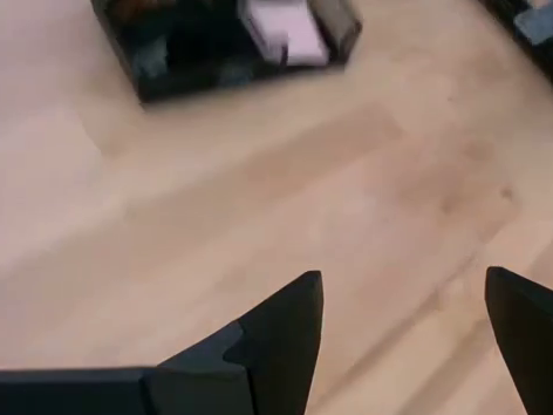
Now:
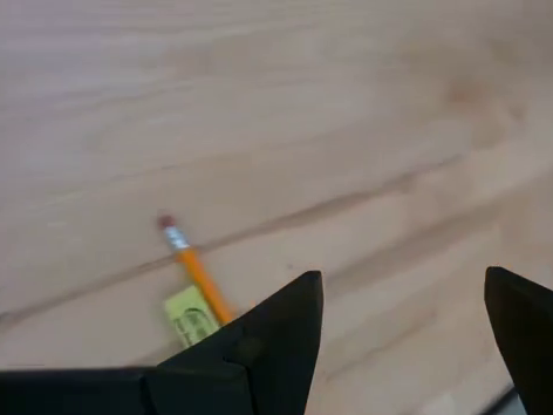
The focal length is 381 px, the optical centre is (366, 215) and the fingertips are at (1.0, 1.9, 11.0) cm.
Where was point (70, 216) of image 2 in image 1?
out of view
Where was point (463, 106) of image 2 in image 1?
[458, 210]
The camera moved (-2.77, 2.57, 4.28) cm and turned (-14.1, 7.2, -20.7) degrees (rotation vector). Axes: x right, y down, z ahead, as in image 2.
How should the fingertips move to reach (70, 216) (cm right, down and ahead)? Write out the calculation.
Match in image 1: out of view, so can't triangulate
Depth by eye ≈ 18.6 cm
Right of the camera ≈ -14.7 cm
Down from the camera ≈ 0.0 cm
Offset = (right, down, depth) − fingertips = (-14.7, 0.0, 18.6) − (1.0, 1.9, 11.0) = (-15.7, -1.9, 7.6) cm
Between the fingers? no
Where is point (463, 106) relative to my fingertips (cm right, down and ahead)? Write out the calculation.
Match in image 1: (458, 210)
Lens distortion: small
Without the rotation = (458, 210) rotated by (14.1, -7.2, 20.7) degrees = (424, 142)
Parallax in x = 424 − 463 = -39 px
Pixels from centre = 424 − 366 = 58 px
Depth = (focal length × move right − pixels from centre × move ahead) ÷ parallax = (381 × (-2.77) − 58 × 4.28) ÷ (-39) = (-1055.37 − 248.24) ÷ (-39) = -1303.61 ÷ (-39) = 33.4 cm
Right of the camera = (x − centre x) × depth ÷ focal length = (463 − 366) × 33.4 ÷ 381 = 8.5 cm
Down from the camera = (y − centre y) × depth ÷ focal length = (106 − 215) × 33.4 ÷ 381 = -9.6 cm
Offset = (right, down, depth) − fingertips = (8.5, -9.6, 33.4) − (1.0, 1.9, 11.0) = (7.5, -11.5, 22.4) cm
Between the fingers? no
